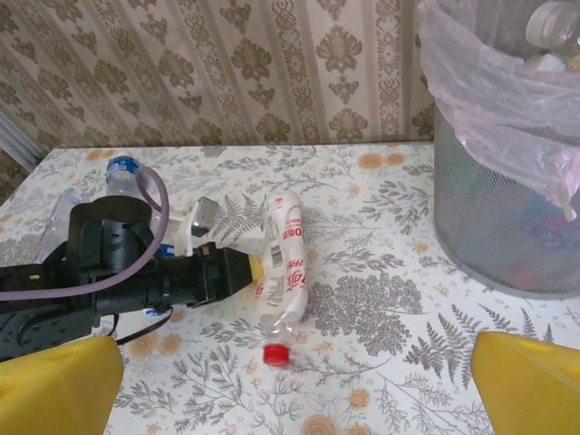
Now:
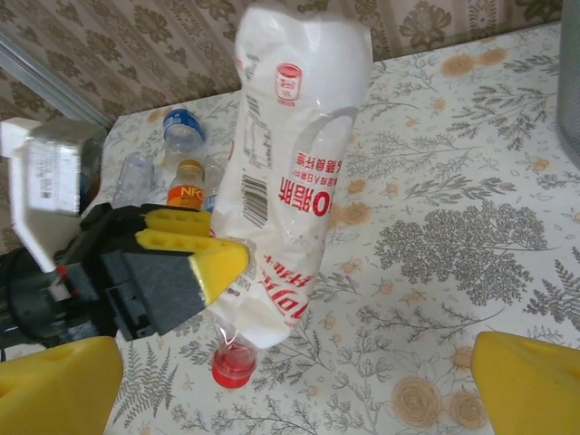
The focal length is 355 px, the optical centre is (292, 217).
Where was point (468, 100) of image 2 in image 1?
[376, 190]
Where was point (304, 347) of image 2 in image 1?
[227, 389]
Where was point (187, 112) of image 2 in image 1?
[132, 160]
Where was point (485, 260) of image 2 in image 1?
[379, 319]
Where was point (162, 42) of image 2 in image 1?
[118, 93]
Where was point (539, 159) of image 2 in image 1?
[421, 244]
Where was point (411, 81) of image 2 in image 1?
[335, 166]
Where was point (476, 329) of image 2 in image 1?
[369, 375]
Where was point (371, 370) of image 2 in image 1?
[284, 409]
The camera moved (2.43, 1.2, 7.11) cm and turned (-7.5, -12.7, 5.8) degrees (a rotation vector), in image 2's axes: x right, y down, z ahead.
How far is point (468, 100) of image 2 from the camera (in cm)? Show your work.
In image 1: (376, 190)
Lens distortion: small
With the camera's turn undone = (376, 190) rotated by (7.5, 12.7, -5.8) degrees = (462, 125)
Disparity in y = 125 - 100 = 25 px
Pixels from centre = 125 - 217 = -92 px
Depth = (focal length * move down - pixels from centre * move ahead) / disparity = (355 * 1.2 - (-92) * 7.11) / 25 = (426 - (-654.12)) / 25 = 1080.12 / 25 = 43.2 cm
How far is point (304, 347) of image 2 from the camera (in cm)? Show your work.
In image 1: (227, 389)
Lens distortion: small
With the camera's turn undone = (227, 389) rotated by (7.5, 12.7, -5.8) degrees = (322, 335)
Disparity in x = 322 - 304 = 18 px
Pixels from centre = 322 - 292 = 30 px
Depth = (focal length * move right - pixels from centre * move ahead) / disparity = (355 * 2.43 - 30 * 7.11) / 18 = (862.65 - 213.3) / 18 = 649.35 / 18 = 36.1 cm
